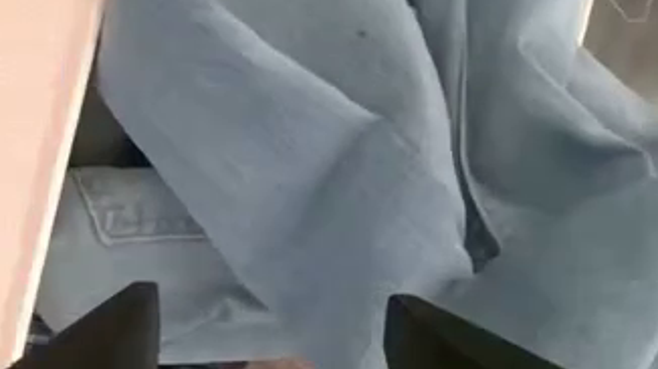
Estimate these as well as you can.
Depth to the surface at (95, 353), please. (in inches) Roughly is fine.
3 in
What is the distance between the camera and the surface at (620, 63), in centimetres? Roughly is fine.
253 cm
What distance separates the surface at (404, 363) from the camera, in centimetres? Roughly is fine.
10 cm
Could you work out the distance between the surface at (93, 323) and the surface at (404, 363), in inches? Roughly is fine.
2 in
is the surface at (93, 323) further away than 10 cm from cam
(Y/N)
N
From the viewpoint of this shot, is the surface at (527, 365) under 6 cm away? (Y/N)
N
